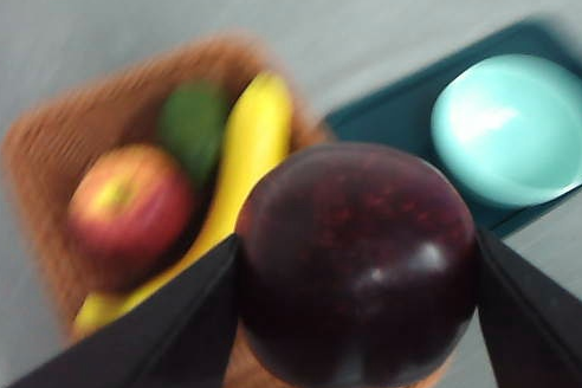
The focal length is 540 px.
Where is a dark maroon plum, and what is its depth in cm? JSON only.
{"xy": [360, 256], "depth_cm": 9.8}
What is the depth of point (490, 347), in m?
0.108
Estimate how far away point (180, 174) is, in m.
0.377
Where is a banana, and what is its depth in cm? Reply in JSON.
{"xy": [258, 128], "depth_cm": 37.7}
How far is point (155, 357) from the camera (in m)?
0.078
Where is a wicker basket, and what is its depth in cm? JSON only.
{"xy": [56, 141], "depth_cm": 38.5}
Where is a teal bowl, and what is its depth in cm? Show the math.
Position in the image: (518, 125)
Edge pixels: (479, 63), (558, 195)
Size in pixels = sqrt((558 - 479)^2 + (195 - 63)^2) = 154 px
Actual size: about 12.1 cm
Depth = focal length * actual size / size in pixels = 540 * 12.1 / 154 = 42.4 cm
